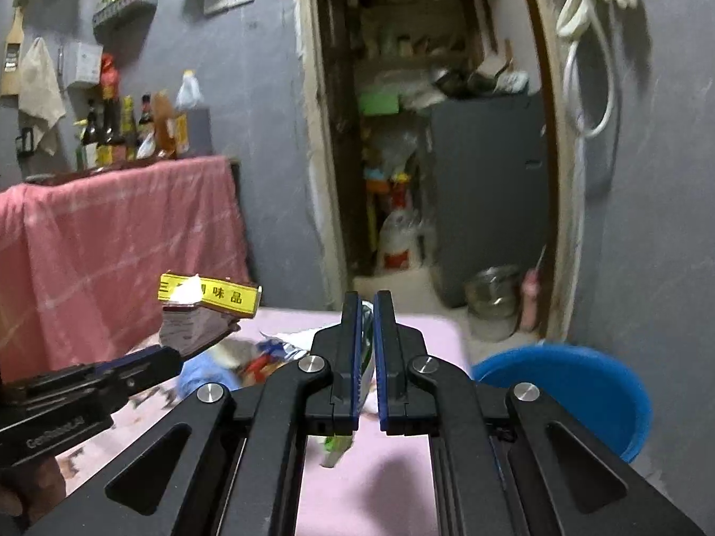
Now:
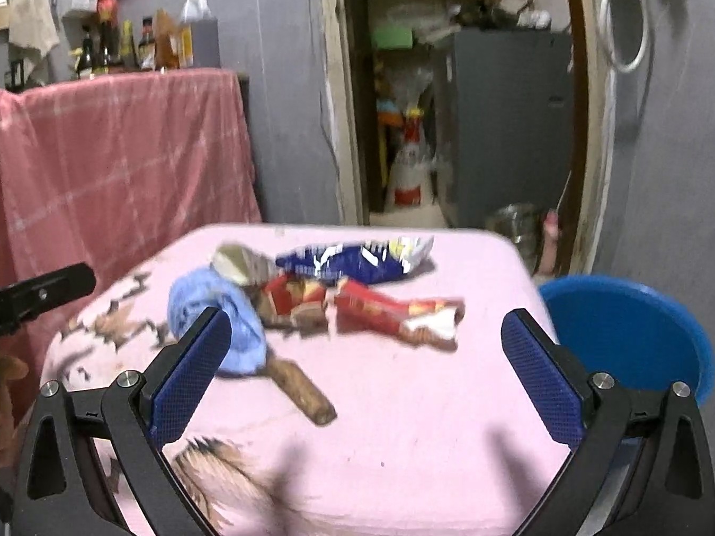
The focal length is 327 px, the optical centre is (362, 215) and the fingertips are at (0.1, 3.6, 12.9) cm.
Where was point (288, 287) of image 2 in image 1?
[267, 368]
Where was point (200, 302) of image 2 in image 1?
[199, 379]
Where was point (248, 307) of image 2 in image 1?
[235, 385]
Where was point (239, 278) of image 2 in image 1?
[228, 362]
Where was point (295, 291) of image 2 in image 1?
[272, 371]
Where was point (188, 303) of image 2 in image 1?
[191, 378]
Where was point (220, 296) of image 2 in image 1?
[213, 376]
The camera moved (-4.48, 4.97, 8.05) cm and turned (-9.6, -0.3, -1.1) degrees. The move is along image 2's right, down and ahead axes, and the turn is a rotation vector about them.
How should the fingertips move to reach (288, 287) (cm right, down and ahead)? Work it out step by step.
Same point in image 1: (267, 368)
Lens distortion: too large to triangulate
Estimated depth: about 25.1 cm
Right of the camera: about -5.8 cm
Down from the camera: about 5.7 cm
Offset = (right, down, depth) - fingertips = (-5.8, 5.7, 25.1) - (0.1, 3.6, 12.9) = (-5.9, 2.1, 12.2) cm
Between the fingers? no
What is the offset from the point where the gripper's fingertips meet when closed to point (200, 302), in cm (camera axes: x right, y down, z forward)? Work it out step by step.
Same point in image 1: (199, 379)
Lens distortion: too large to triangulate
Estimated depth: about 19.8 cm
Right of the camera: about -11.0 cm
Down from the camera: about 5.9 cm
Offset = (right, down, depth) - fingertips = (-11.0, 5.9, 19.8) - (0.1, 3.6, 12.9) = (-11.1, 2.3, 6.9) cm
Between the fingers? no
